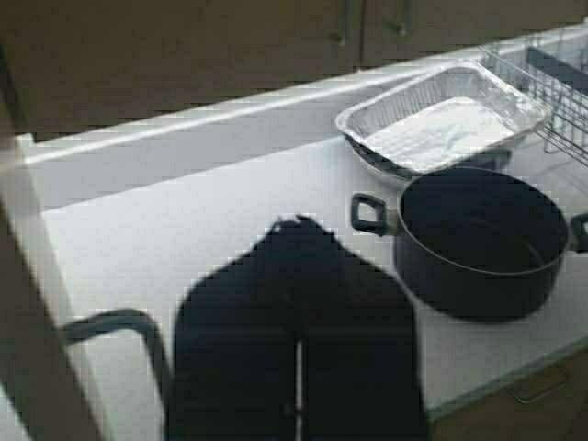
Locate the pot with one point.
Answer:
(487, 239)

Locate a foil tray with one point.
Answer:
[442, 119]

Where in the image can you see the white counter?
(184, 229)

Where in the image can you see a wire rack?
[561, 92]

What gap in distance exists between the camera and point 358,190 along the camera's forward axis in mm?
944
